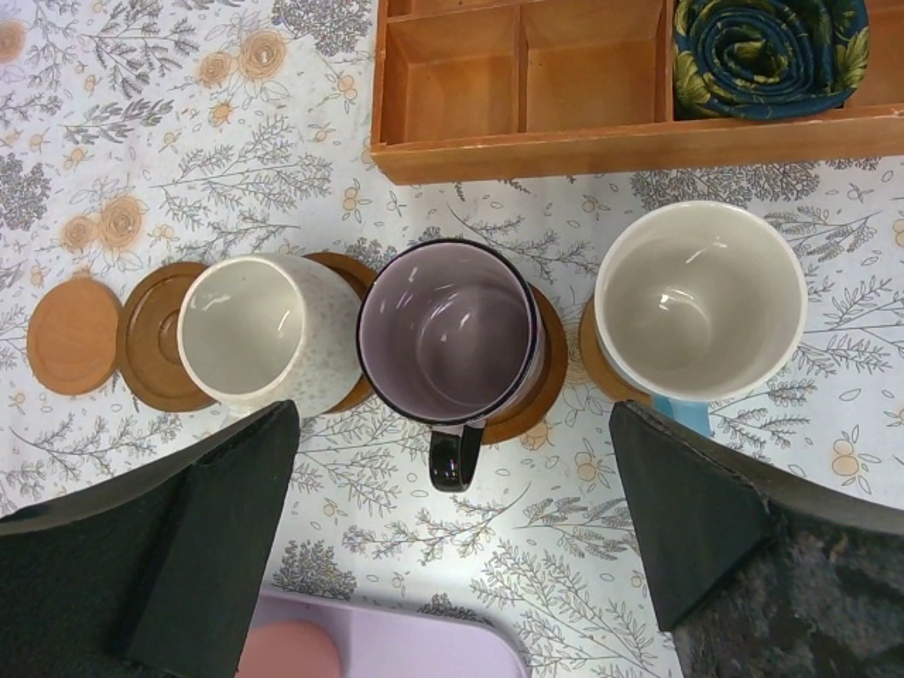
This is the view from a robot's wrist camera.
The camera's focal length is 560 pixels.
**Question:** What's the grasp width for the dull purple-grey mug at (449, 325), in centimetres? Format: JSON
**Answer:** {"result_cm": 8.4}

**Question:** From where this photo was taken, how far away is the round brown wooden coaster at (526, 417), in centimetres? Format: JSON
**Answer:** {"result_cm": 33.1}

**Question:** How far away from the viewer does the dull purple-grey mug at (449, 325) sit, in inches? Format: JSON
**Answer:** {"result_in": 13.7}

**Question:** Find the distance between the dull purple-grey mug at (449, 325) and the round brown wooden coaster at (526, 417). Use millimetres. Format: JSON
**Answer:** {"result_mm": 74}

